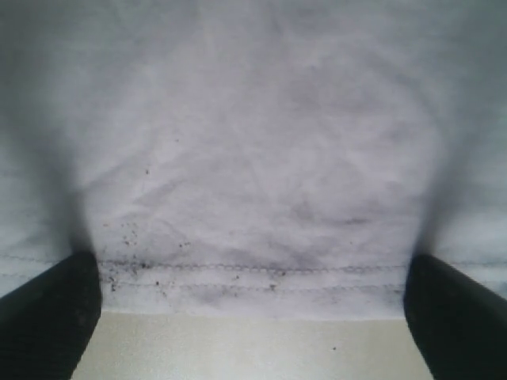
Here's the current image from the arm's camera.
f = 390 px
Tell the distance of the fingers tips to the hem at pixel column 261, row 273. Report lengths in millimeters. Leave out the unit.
5
